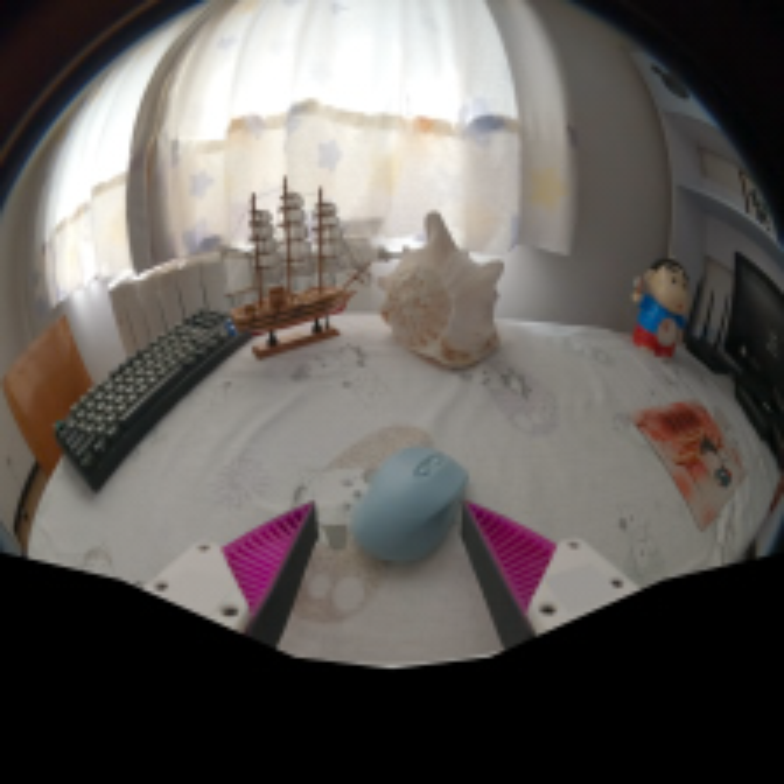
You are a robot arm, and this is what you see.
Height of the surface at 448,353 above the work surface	16 millimeters.
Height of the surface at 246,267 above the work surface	127 millimeters.
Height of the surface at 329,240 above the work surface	143 millimeters.
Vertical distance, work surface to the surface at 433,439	0 millimeters.
